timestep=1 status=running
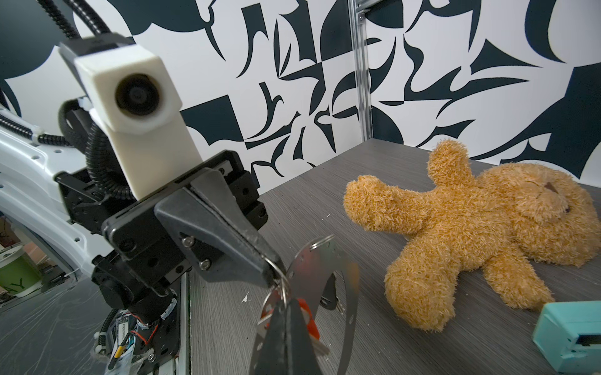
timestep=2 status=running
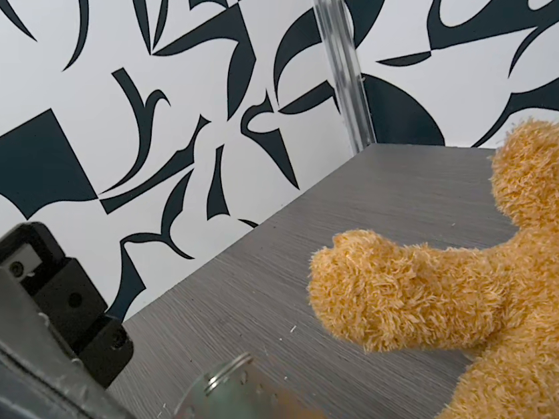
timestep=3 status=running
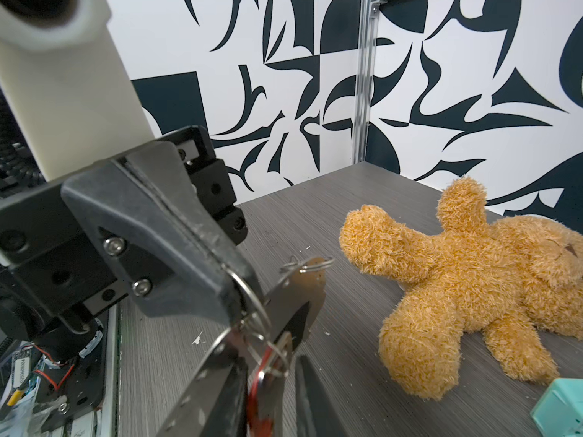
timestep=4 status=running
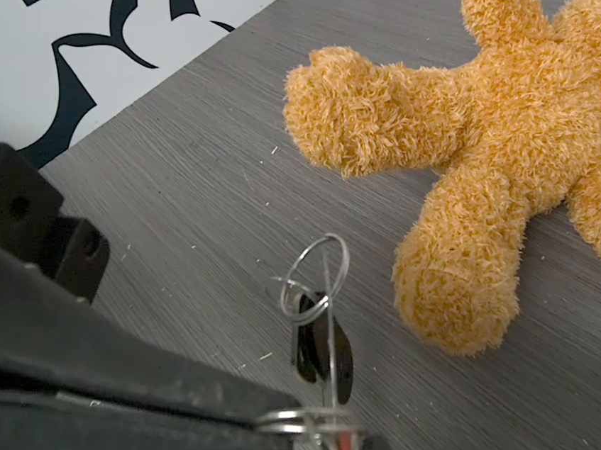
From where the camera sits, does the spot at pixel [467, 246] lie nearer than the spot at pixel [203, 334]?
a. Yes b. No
a. Yes
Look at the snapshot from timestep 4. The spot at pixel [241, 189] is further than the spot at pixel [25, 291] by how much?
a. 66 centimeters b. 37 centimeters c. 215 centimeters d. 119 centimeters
b. 37 centimeters
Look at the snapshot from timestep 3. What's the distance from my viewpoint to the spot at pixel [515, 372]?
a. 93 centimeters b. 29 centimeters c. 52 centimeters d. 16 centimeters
b. 29 centimeters
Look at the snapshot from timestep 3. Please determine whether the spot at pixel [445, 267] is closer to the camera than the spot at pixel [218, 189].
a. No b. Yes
a. No
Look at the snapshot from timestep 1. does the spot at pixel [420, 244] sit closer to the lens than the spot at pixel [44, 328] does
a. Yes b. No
a. Yes
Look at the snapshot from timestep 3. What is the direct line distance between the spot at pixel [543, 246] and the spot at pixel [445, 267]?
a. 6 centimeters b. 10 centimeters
b. 10 centimeters
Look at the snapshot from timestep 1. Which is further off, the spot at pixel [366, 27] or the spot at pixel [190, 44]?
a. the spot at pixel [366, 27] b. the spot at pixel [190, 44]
a. the spot at pixel [366, 27]
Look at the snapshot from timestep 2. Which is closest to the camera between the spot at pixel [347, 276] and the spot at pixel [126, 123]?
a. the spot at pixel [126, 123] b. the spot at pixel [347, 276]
b. the spot at pixel [347, 276]
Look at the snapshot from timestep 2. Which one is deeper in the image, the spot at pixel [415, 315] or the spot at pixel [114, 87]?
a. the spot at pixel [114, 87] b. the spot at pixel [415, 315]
a. the spot at pixel [114, 87]
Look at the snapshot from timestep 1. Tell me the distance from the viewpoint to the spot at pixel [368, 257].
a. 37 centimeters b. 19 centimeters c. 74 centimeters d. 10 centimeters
a. 37 centimeters
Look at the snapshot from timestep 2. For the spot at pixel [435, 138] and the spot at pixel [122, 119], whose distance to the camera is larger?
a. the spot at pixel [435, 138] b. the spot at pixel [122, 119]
a. the spot at pixel [435, 138]
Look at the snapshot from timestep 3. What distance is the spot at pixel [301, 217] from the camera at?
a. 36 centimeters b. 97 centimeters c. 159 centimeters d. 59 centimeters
d. 59 centimeters
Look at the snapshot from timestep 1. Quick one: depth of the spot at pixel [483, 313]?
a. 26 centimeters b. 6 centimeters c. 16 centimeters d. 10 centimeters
a. 26 centimeters
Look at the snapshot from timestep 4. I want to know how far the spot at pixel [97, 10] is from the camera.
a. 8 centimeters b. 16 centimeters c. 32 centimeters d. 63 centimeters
d. 63 centimeters
